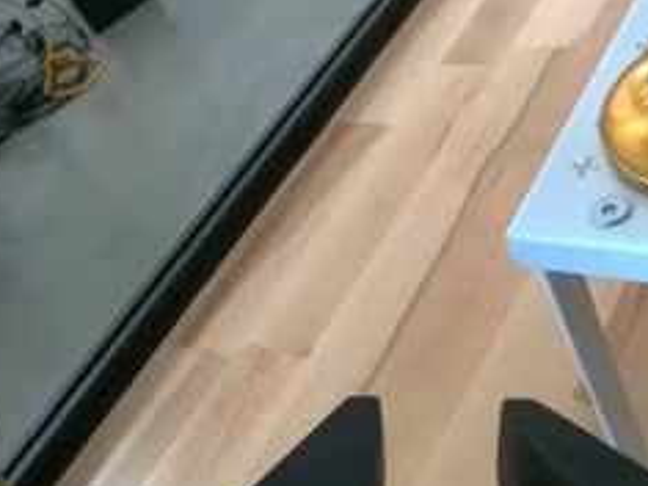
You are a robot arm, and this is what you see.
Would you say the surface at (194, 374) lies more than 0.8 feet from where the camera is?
Yes
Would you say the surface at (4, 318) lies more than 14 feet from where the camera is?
No
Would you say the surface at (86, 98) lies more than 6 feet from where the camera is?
Yes
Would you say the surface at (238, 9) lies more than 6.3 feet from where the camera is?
Yes
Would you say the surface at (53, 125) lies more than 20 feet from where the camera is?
No
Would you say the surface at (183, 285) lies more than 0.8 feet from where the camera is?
Yes
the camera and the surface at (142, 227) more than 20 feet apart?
No
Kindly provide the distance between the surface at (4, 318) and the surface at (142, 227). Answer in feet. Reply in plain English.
Measured point to point, the surface at (4, 318) and the surface at (142, 227) are 1.4 feet apart.
